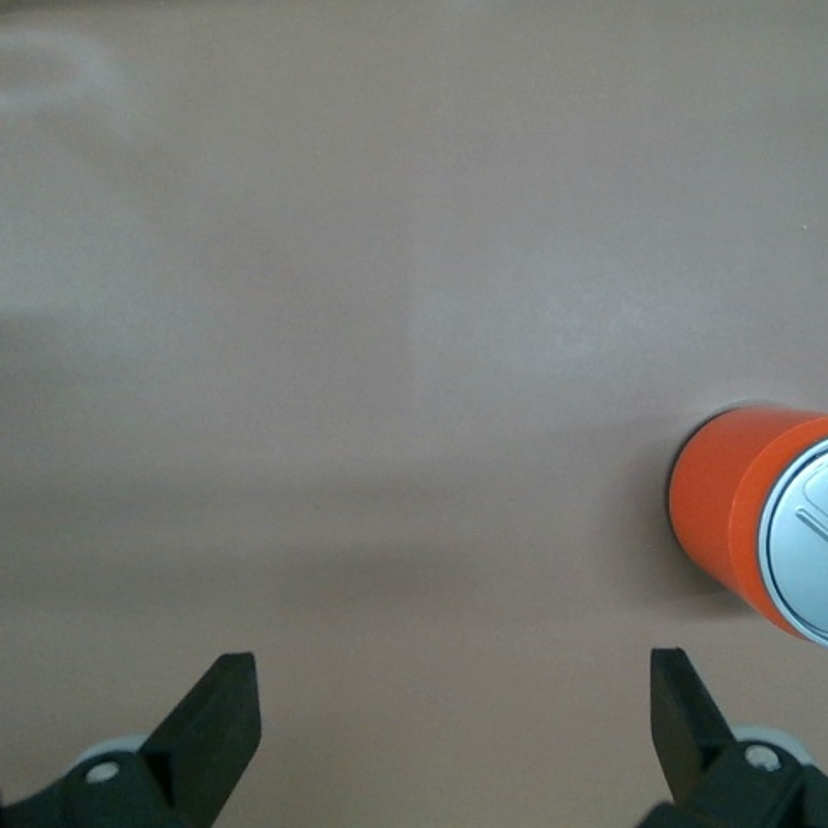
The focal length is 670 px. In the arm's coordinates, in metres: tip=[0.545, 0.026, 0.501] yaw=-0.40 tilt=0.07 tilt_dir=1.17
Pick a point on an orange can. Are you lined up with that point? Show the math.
Orange can: at (815, 526)
Going straight down, the gripper lands at: (484, 456)
Gap right in the picture: about 0.238 m
Gap up in the picture: about -0.035 m
Picture right, in the arm's axes = (cos(yaw), sin(yaw)) = (cos(-0.40), sin(-0.40)) = (0.921, -0.389)
Picture up, in the arm's axes = (-sin(yaw), cos(yaw)) = (0.389, 0.921)
Move = gap right * picture right + gap up * picture up = 0.238 * (0.921, -0.389) + (-0.035) * (0.389, 0.921) = (0.206, -0.125) m
New position = tip + move = (0.545, 0.026) + (0.206, -0.125) = (0.751, -0.099) m
Distance to move = sqrt(0.206^2 + (-0.125)^2) = 0.241 m
Lined up (within 0.02 m)? 0.241 >= 0.02, so no
